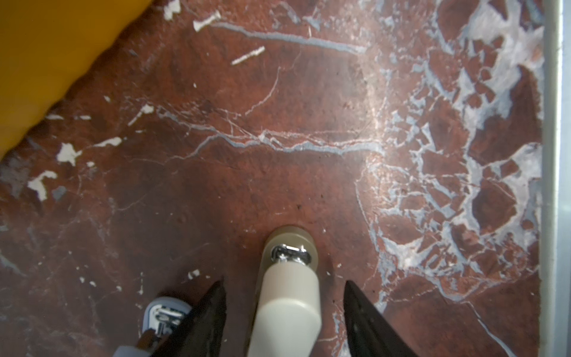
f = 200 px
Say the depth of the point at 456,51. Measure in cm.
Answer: approx. 8.5 cm
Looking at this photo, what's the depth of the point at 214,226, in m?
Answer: approx. 0.103 m
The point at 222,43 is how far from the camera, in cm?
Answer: approx. 8.6 cm
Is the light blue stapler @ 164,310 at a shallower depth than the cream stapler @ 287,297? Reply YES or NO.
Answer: NO
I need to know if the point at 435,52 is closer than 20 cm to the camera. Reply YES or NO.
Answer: YES
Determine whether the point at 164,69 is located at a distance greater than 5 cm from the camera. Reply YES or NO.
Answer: YES
